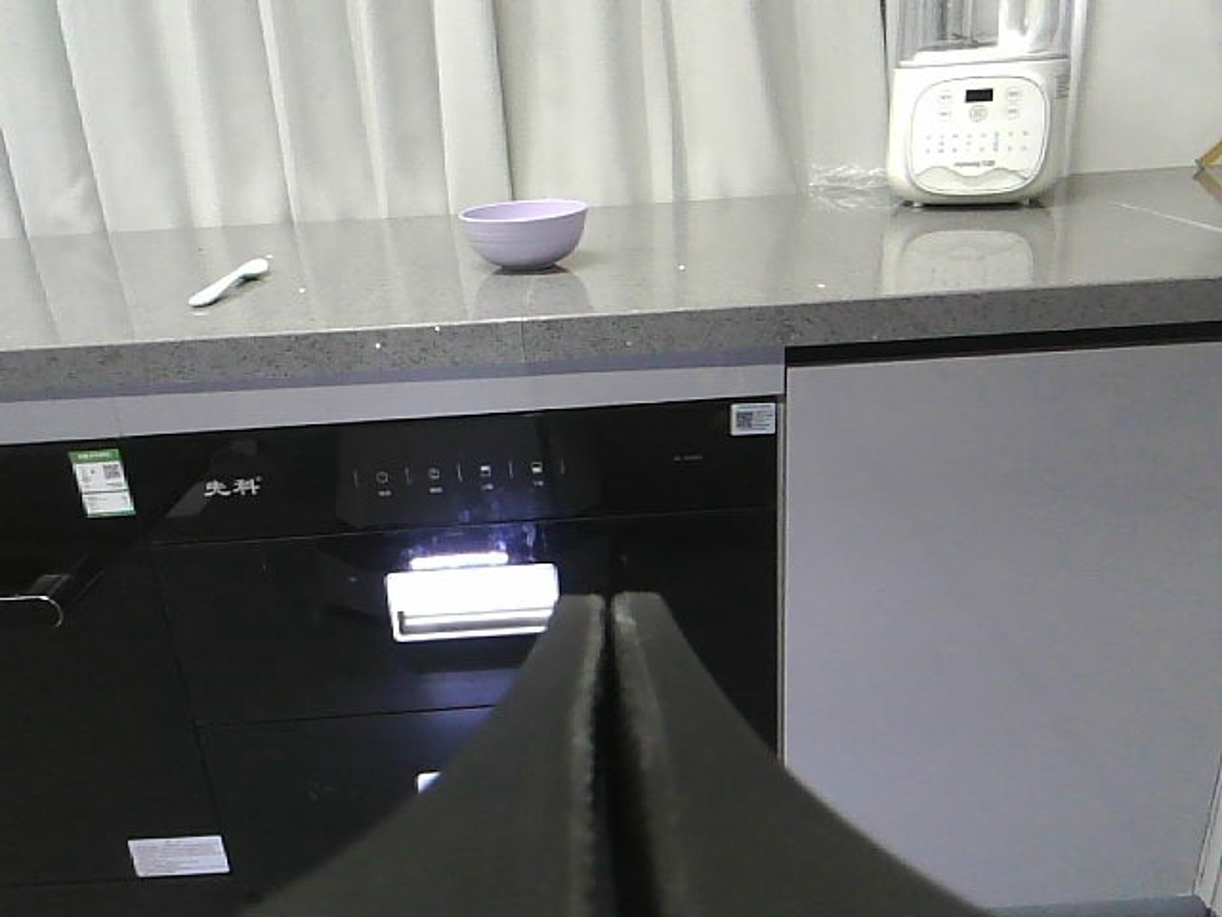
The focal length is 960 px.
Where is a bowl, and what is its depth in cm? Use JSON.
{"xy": [516, 234], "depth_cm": 93.3}
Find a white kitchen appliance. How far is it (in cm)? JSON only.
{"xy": [982, 65], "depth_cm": 109.8}
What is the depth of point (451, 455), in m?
0.867
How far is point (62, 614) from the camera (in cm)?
88.3
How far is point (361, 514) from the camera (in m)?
0.887
